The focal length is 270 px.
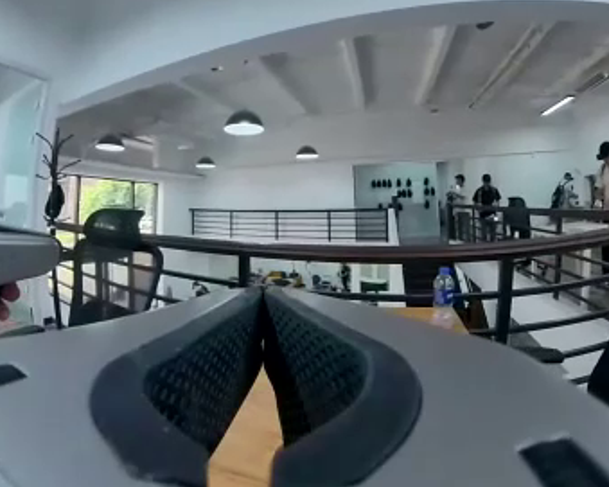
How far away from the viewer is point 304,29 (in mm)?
1164

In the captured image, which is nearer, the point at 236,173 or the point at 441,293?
the point at 441,293

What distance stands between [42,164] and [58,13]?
158.5 centimetres

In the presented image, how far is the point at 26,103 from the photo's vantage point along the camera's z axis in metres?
1.576

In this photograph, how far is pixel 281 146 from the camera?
265.22 inches

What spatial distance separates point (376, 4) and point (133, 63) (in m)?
1.788

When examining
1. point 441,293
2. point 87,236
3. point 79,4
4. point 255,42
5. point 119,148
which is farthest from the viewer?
point 119,148

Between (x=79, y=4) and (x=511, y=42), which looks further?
(x=511, y=42)

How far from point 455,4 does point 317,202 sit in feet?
19.795

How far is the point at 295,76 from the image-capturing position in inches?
179.84

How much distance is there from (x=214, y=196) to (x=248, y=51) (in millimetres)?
6369

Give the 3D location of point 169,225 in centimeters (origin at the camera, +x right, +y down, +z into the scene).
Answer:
(-373.7, -36.0, 709.7)

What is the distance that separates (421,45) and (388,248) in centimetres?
424.7

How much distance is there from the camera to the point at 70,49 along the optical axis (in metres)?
1.650

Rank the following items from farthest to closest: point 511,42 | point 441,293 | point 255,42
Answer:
point 511,42 > point 255,42 > point 441,293

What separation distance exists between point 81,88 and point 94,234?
5.926 feet

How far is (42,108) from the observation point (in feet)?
5.263

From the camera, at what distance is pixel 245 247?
4.846 ft

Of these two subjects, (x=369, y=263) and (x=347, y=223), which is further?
(x=347, y=223)

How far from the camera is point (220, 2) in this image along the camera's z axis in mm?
1242

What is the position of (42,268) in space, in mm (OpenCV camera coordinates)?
(-169, 29, 137)

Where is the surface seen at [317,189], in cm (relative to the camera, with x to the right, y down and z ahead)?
(33.7, -135.8, 690.3)

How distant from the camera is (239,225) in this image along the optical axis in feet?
24.402
